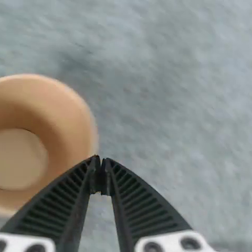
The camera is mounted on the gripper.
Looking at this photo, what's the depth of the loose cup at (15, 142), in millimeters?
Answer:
~197 millimeters
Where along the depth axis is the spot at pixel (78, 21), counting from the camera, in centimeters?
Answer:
~21 centimeters
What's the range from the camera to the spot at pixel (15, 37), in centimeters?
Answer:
~20 centimeters
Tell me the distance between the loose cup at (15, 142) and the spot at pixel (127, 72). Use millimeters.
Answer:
~122 millimeters
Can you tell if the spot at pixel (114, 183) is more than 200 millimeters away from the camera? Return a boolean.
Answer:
false
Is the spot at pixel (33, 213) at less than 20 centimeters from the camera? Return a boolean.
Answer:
true
